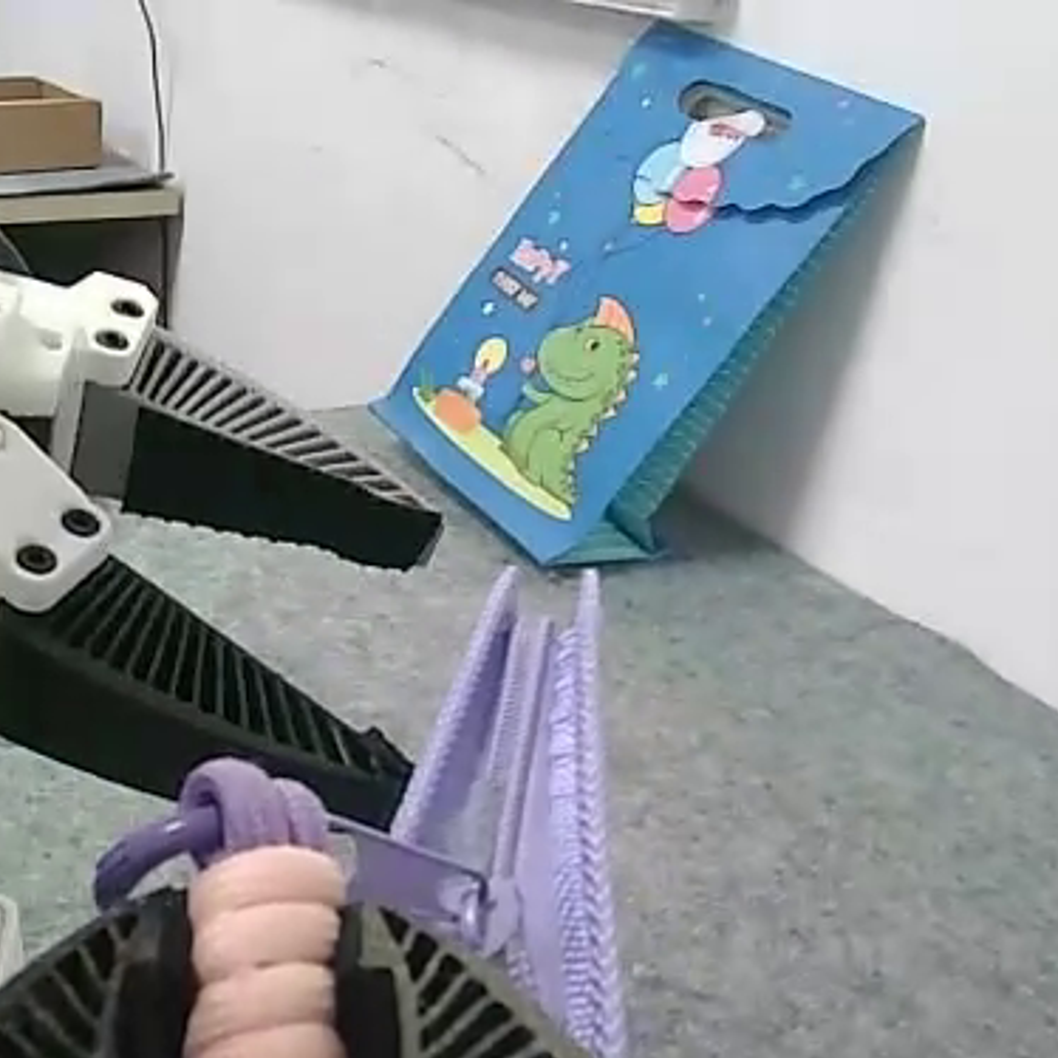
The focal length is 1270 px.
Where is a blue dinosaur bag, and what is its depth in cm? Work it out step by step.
Position in the image: (609, 326)
Endpoints: (492, 518), (769, 64)
Span in the image = √((769 - 492)² + (518 - 64)²) = 532 px
True span ≈ 26.5 cm
Depth = focal length · true span / span in the image = 1270 · 26.5 / 532 = 63.3 cm
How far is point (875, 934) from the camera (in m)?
0.45
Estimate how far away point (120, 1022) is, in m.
0.11
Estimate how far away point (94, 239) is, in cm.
146.6
